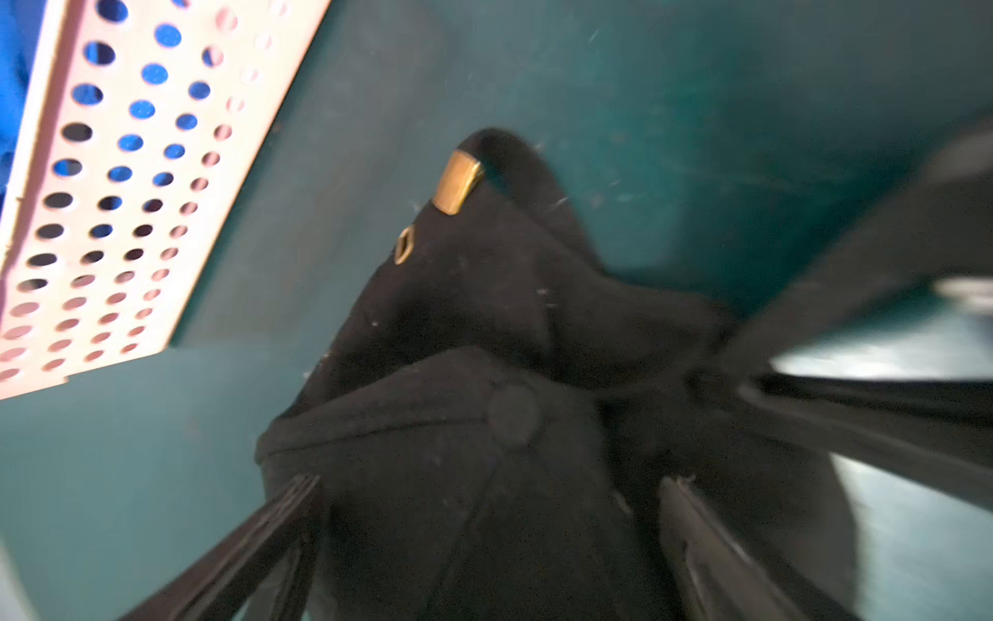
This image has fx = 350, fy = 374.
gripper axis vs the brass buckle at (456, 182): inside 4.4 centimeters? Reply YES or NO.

NO

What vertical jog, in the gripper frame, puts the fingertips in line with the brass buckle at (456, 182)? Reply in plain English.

For the arm to point straight at the brass buckle at (456, 182), its up/down shift in gripper coordinates is 6.5 centimeters up.

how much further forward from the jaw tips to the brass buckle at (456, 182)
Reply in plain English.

Along the gripper's pointing direction, the brass buckle at (456, 182) lies ahead of the fingertips by 7.8 centimeters.

